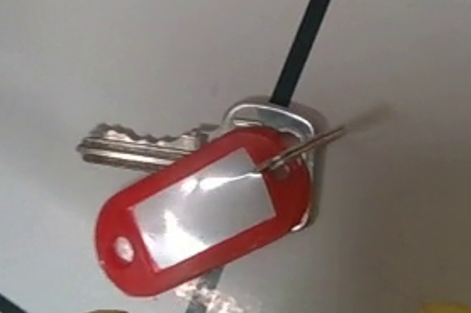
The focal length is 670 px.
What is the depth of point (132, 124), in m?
0.14
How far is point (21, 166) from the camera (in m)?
0.15
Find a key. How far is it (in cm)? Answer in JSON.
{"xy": [112, 144], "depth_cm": 14.1}
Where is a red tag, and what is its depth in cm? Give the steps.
Location: (202, 212)
Edges: (176, 162), (226, 262)
Span in pixels = √((226 - 176)² + (262 - 162)²) = 112 px
Actual span ≈ 2.2 cm
Depth = focal length × actual span / span in pixels = 670 × 2.2 / 112 = 13.2 cm
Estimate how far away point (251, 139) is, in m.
0.13
